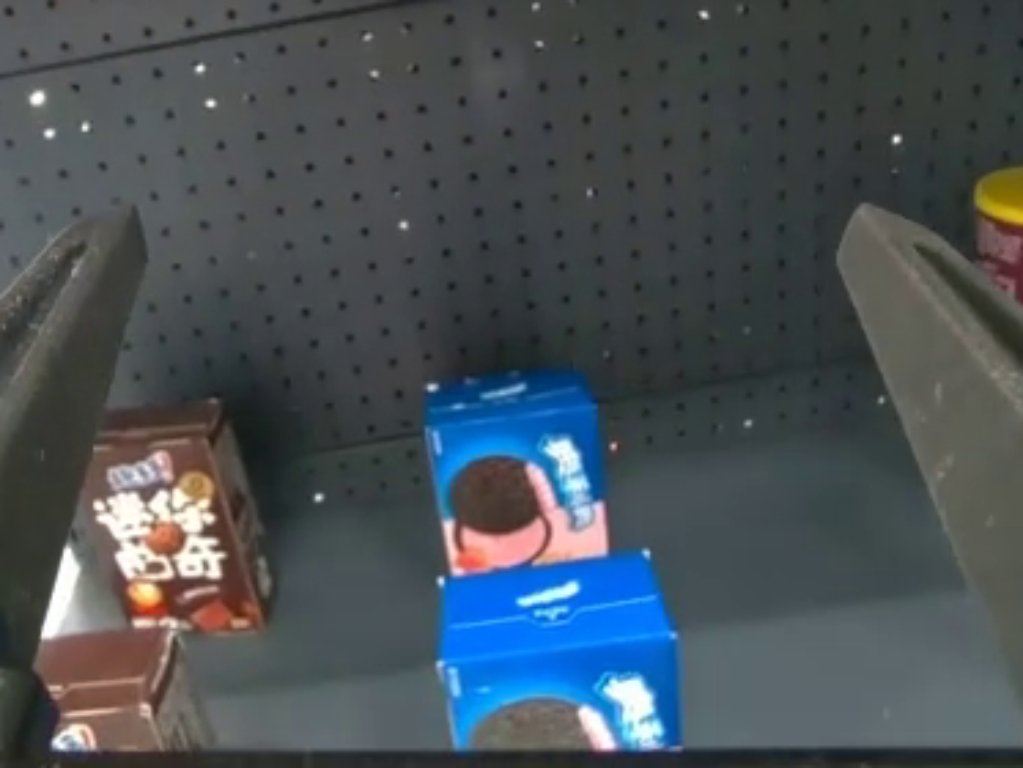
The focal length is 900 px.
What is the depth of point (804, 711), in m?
0.47
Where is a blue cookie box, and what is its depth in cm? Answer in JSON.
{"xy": [560, 632], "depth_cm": 35.8}
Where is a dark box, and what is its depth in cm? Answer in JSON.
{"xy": [168, 511], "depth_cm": 55.4}
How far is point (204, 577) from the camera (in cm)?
57.7
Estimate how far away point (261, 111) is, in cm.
55.8
